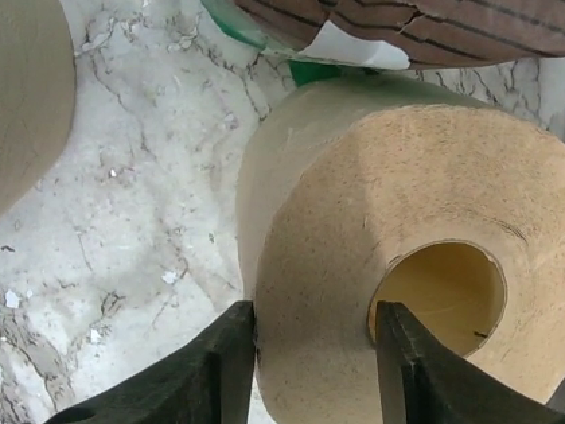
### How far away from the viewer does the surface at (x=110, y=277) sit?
244 mm.

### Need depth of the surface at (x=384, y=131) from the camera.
121 mm.

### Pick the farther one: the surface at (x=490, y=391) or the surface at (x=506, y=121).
The surface at (x=506, y=121).

